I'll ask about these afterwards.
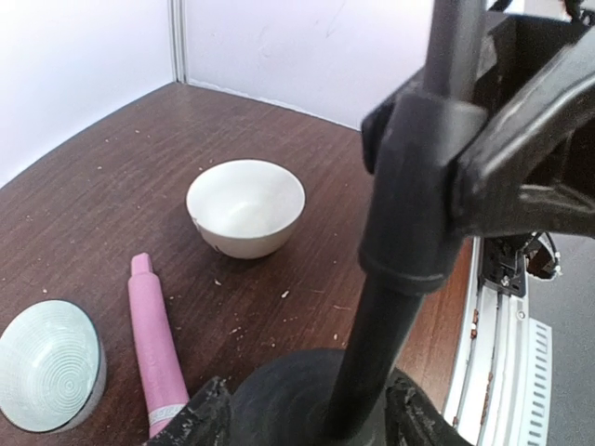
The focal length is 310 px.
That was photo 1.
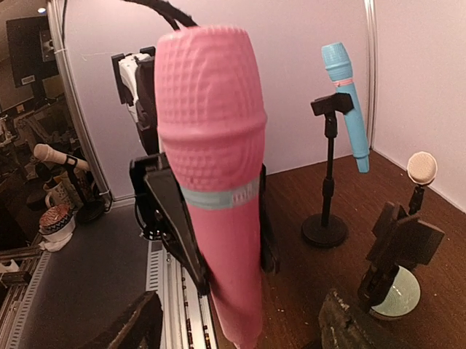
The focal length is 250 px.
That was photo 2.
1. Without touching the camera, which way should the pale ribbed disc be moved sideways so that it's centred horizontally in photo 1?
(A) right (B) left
A
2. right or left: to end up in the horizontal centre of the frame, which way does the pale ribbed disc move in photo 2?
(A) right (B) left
B
